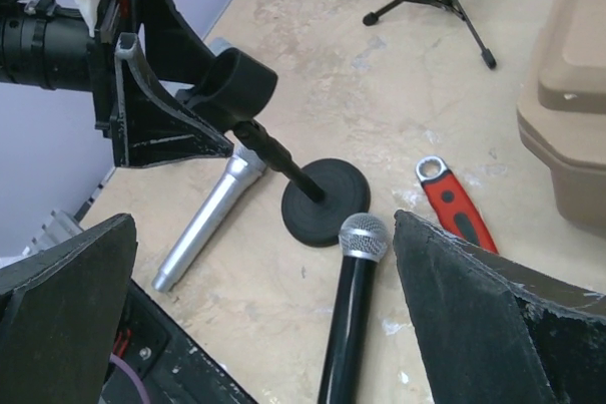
To swap the places of the silver microphone at pixel column 246, row 167 and the red-handled wrench at pixel column 462, row 223, which way in the image must the silver microphone at pixel column 246, row 167 move, left or right?

right

After a 90-degree clockwise rotation of the image, is the silver microphone at pixel column 246, row 167 positioned below or above the red-handled wrench at pixel column 462, row 223?

above

